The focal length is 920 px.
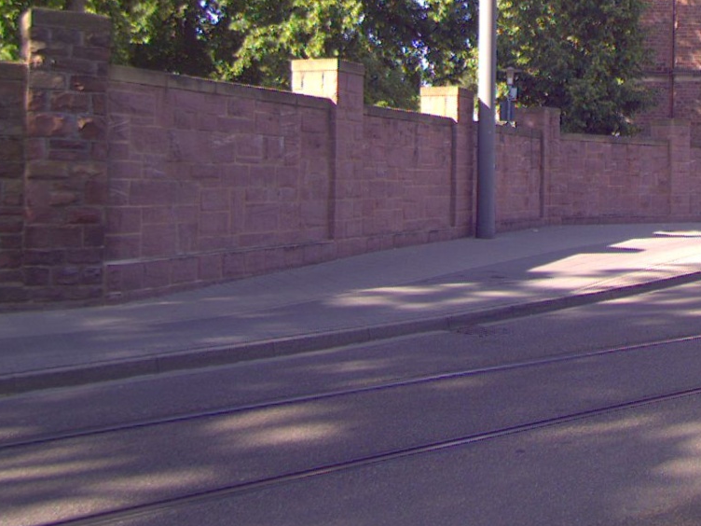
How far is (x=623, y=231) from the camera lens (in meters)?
18.0

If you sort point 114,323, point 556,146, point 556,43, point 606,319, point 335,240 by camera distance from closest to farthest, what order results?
point 114,323
point 606,319
point 335,240
point 556,146
point 556,43

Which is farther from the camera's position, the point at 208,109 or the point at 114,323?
the point at 208,109

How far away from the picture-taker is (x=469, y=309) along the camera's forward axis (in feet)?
31.2

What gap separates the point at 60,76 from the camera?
30.5 ft

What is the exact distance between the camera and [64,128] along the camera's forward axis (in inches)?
368

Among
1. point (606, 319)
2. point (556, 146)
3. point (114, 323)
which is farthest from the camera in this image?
point (556, 146)

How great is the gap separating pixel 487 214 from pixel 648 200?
7.18 m

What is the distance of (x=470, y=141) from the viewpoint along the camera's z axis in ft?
56.8

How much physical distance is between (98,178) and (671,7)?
122 feet

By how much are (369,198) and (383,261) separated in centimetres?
190

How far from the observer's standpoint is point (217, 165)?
1105cm

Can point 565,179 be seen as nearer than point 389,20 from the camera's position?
Yes

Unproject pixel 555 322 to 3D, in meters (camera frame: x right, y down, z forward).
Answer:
(2.03, 0.57, 8.98)

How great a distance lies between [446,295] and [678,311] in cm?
250

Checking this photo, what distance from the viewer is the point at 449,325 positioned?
29.7ft

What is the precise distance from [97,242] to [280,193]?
3068 millimetres

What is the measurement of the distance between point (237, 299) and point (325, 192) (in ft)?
12.4

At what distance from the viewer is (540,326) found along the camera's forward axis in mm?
8677

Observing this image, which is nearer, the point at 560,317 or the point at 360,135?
the point at 560,317

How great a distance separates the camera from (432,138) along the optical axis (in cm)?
1593

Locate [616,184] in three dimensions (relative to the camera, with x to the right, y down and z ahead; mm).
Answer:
(6650, -1847, 22299)

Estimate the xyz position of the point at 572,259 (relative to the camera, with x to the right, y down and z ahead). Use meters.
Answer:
(3.24, -0.03, 13.15)
